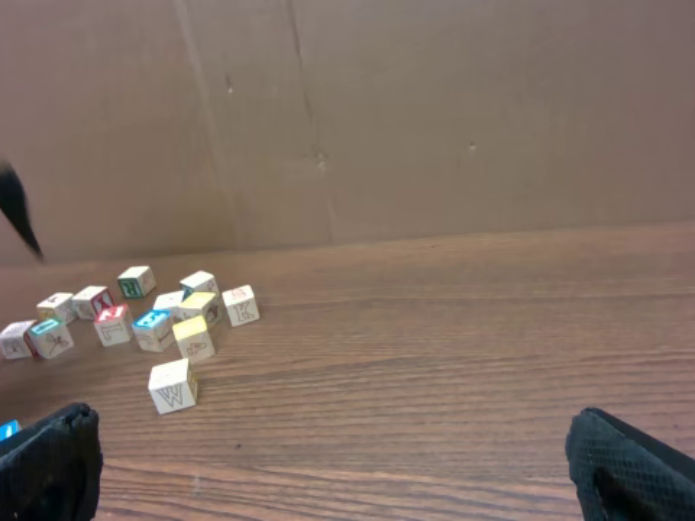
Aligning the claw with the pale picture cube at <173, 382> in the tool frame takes 14.1 cm left and 17.8 cm down.
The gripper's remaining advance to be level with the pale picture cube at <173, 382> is 23.1 cm.
